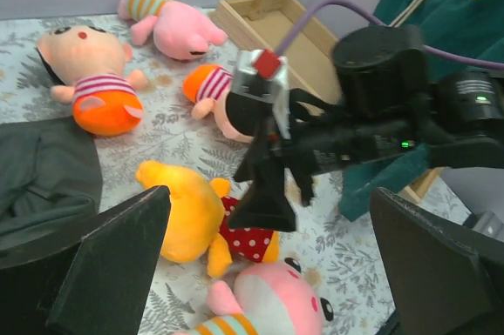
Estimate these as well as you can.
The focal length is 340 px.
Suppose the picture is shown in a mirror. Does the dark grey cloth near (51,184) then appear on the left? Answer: no
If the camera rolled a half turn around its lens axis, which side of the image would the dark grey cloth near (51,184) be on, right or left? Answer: right
